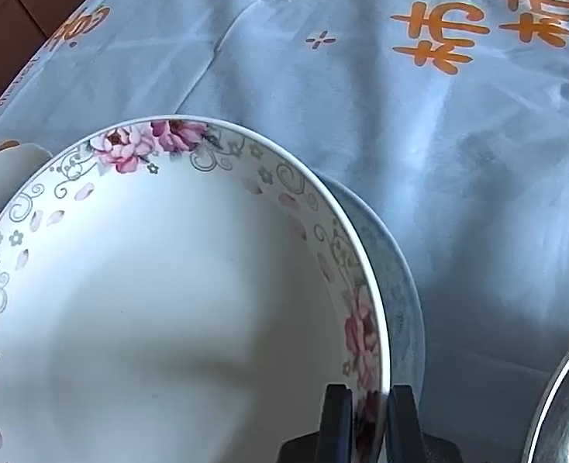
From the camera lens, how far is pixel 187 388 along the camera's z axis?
0.536 feet

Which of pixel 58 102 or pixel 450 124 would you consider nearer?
pixel 450 124

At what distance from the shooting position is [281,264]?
0.164 meters

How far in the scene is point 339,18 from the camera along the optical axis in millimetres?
315

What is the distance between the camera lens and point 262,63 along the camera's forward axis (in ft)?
1.015

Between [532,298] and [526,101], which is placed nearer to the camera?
[532,298]

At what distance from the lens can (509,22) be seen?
26.6cm

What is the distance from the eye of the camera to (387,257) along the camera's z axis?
0.550 feet

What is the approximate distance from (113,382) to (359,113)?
0.184 m

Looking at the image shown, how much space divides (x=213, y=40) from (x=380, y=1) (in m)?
0.129

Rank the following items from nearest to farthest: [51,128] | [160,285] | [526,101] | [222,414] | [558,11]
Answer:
1. [222,414]
2. [160,285]
3. [526,101]
4. [558,11]
5. [51,128]

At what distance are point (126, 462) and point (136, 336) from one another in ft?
0.159

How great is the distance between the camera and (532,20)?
261 mm

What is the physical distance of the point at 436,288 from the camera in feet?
0.624

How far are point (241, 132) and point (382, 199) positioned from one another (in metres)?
0.087

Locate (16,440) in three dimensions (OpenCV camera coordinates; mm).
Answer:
(-115, 81, 161)

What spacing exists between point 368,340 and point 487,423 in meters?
0.073

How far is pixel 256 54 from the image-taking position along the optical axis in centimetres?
31.8

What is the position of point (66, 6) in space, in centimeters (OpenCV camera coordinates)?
(-104.8, -105.0, 188.1)

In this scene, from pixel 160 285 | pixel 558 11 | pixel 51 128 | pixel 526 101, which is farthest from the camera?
pixel 51 128

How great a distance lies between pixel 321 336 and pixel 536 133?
15.8 cm

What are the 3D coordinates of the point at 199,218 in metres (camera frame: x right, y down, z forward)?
(-0.032, -0.005, 0.180)

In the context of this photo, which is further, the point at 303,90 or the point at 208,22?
the point at 208,22
